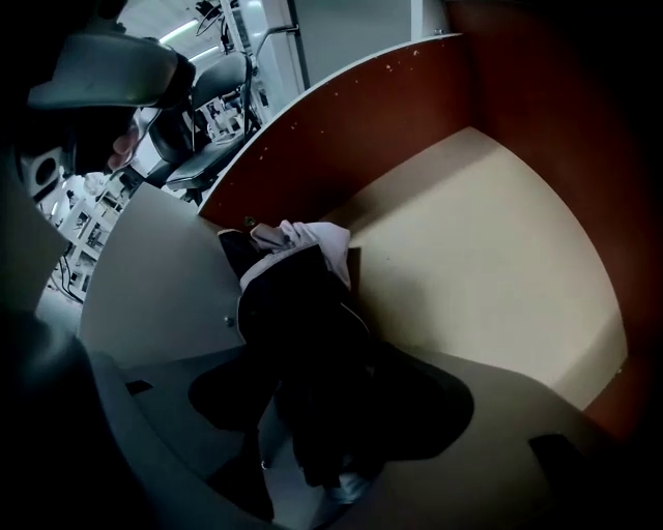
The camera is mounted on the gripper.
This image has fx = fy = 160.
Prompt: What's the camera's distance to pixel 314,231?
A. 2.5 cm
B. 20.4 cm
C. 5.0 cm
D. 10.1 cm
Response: D.

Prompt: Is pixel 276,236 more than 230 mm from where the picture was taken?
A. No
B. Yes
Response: A.

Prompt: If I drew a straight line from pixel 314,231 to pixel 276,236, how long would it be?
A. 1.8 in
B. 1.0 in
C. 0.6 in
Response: B.

